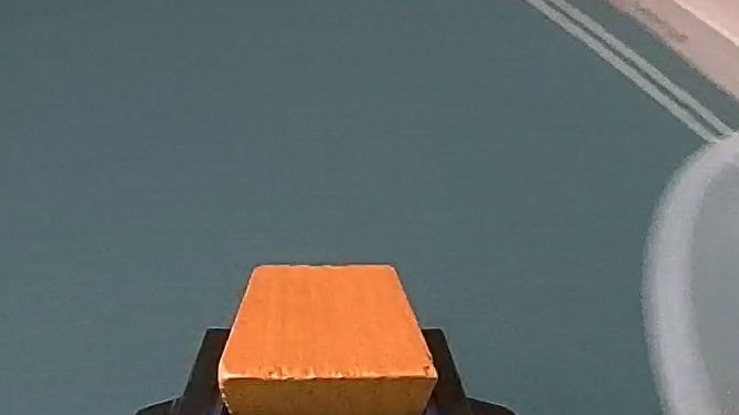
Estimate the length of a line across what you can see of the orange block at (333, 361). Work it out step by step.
Real size ≈ 3.0 cm
Endpoints: (221, 361), (431, 361)
Size in pixels = 431 - 221 = 210 px
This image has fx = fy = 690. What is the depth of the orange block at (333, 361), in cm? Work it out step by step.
Depth = focal length · real size / size in pixels = 690 · 3.0 / 210 = 9.9 cm
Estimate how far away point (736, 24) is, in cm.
79.4
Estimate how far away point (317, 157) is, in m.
0.262
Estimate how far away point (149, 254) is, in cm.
22.2
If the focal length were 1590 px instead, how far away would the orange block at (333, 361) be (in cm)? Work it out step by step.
Depth = focal length · real size / size in pixels = 1590 · 3.0 / 210 = 22.7 cm
